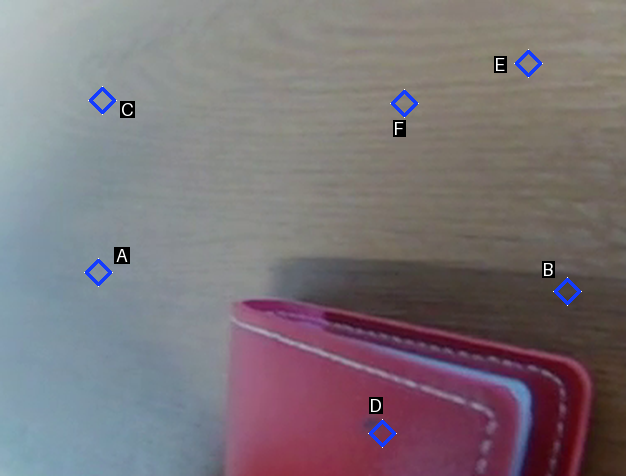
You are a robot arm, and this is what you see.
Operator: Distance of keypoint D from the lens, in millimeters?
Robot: 110 mm
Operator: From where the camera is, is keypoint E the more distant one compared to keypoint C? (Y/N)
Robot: N
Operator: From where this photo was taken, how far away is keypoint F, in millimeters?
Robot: 137 mm
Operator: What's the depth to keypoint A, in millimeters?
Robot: 216 mm
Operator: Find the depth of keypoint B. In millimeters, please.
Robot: 111 mm
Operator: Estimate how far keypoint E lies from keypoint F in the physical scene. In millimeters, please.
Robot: 28 mm
